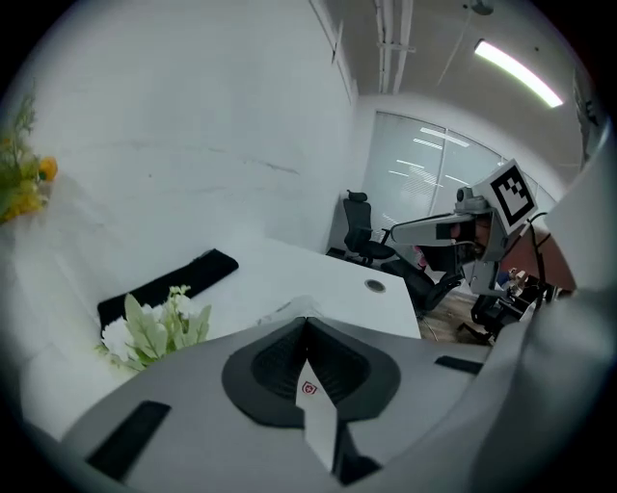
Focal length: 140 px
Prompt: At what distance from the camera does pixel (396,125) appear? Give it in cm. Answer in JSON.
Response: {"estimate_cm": 145}

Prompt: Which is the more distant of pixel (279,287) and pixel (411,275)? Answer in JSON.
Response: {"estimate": "pixel (411,275)"}

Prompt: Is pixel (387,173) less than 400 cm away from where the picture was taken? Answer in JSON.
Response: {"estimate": true}

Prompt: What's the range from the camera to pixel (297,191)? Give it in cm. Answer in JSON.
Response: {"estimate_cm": 80}

